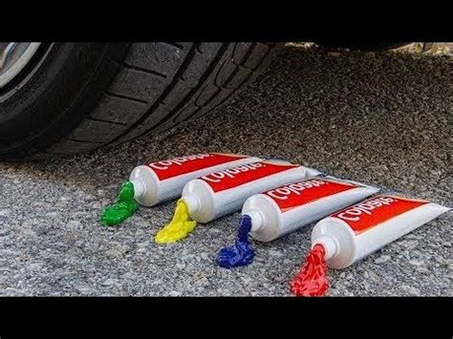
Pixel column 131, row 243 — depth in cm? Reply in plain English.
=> The z-distance from the camera to pixel column 131, row 243 is 97.4cm.
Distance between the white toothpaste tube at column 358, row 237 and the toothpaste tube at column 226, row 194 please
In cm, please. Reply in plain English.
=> The white toothpaste tube at column 358, row 237 and the toothpaste tube at column 226, row 194 sit about 14.7cm from each other.
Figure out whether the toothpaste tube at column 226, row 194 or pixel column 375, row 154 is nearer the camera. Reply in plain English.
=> Comparing pixel column 375, row 154 and the toothpaste tube at column 226, row 194, the smaller distance from the camera belongs to the toothpaste tube at column 226, row 194.
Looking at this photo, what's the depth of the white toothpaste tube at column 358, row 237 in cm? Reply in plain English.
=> The distance between the lens and the white toothpaste tube at column 358, row 237 is 91.5cm.
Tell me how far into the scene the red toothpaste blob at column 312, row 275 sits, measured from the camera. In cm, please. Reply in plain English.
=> The red toothpaste blob at column 312, row 275 sits 89.0cm from the camera.
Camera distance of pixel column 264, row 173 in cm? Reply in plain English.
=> The distance from the camera to pixel column 264, row 173 is 106.0cm.
